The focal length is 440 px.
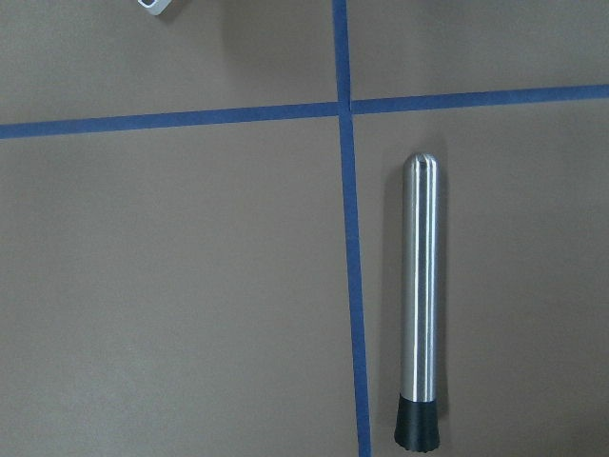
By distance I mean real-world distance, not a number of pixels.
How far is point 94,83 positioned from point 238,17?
0.369 ft

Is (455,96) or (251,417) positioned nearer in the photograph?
(455,96)

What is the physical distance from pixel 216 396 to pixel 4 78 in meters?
0.279

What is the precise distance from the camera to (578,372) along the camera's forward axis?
335mm

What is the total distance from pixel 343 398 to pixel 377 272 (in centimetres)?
10.0

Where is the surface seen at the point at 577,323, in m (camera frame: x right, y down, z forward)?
(0.204, 0.069, 0.331)

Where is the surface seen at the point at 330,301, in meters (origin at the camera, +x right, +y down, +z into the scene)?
(0.019, 0.052, 0.330)

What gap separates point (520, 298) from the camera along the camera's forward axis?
329 mm

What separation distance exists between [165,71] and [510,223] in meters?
0.272

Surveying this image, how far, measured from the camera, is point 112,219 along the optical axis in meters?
0.325

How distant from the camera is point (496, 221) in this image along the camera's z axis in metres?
0.324

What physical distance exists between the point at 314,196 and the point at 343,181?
23 millimetres

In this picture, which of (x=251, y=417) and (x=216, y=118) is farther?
(x=251, y=417)

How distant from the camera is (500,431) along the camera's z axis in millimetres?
339

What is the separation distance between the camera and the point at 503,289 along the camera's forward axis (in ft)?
1.078

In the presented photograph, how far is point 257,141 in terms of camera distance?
12.55 inches

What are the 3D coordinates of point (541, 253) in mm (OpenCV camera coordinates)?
(175, 17, 326)

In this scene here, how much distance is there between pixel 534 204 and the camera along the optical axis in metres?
0.323

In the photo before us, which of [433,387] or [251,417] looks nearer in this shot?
[433,387]

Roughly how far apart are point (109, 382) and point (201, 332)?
8.1 cm

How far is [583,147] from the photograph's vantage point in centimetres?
31.9
